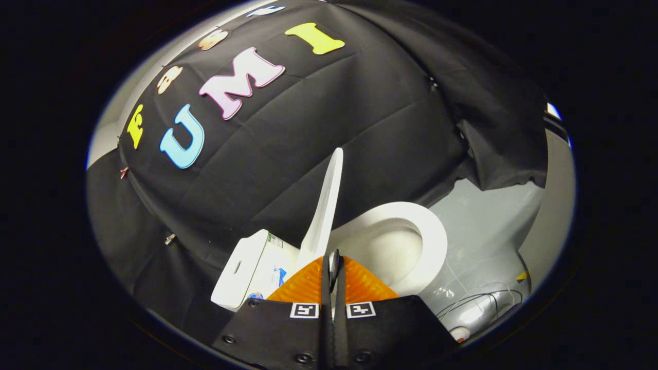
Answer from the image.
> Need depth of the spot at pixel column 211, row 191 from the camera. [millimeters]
703 millimeters
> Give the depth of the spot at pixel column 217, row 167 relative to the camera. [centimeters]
66.3 centimeters
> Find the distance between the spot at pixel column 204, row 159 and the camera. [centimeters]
63.0 centimeters
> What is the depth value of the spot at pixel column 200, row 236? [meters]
0.792 meters
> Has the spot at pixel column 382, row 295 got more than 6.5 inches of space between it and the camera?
no
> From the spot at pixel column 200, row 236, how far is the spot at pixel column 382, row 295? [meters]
1.163 meters
